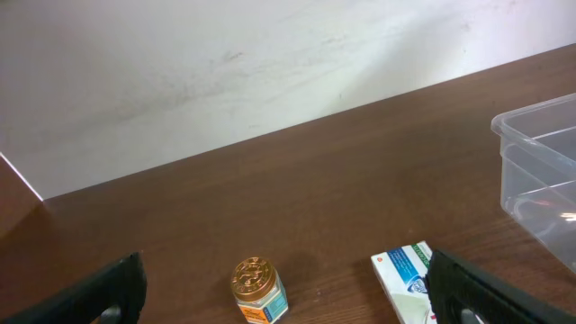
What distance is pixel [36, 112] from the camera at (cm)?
55.9
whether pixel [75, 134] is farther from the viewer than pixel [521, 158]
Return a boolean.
True
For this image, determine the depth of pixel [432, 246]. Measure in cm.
28.4
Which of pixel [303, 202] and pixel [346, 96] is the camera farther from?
pixel [346, 96]
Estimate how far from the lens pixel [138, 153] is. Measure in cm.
62.3
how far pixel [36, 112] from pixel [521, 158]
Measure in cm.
76.1
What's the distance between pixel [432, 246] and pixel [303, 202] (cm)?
16.7
